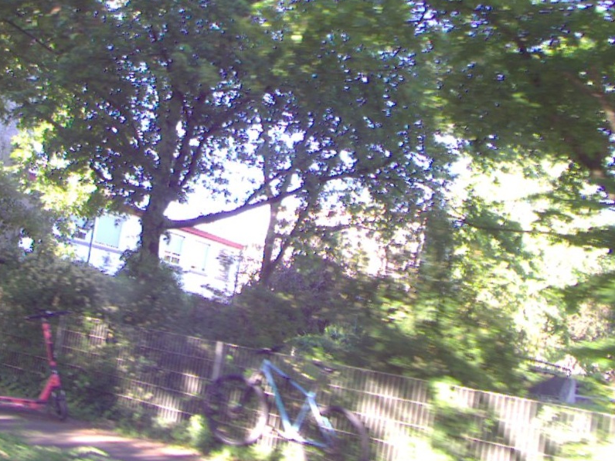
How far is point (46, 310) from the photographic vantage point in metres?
9.41

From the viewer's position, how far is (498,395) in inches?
322

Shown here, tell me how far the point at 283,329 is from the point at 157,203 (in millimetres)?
5792

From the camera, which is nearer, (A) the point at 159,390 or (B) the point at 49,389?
(B) the point at 49,389

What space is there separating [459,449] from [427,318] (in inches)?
62.5

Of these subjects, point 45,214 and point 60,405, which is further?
point 45,214

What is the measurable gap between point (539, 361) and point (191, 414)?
4.04 meters

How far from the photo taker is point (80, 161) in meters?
14.2

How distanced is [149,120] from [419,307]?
29.3 ft

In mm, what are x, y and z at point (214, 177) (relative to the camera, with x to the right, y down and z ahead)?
(-2004, -1085, 16186)

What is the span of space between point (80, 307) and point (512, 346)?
5.23 metres

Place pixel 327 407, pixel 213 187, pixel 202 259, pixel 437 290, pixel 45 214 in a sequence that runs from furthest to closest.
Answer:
pixel 202 259 → pixel 45 214 → pixel 213 187 → pixel 437 290 → pixel 327 407

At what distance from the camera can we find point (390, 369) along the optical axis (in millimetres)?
8152

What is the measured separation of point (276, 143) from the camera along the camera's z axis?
19978mm

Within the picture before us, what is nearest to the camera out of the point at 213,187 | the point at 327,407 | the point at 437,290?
the point at 327,407

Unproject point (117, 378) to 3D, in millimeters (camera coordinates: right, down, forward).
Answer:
(-2251, 1693, 8758)

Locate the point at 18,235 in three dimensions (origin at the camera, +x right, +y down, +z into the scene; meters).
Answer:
(-10.64, 0.14, 27.10)

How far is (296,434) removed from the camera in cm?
741

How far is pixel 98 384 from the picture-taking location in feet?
29.0

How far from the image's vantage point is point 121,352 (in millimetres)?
8986

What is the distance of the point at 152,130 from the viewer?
1521 cm

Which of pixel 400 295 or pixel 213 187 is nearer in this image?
pixel 400 295

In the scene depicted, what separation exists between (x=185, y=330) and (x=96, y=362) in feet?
4.06
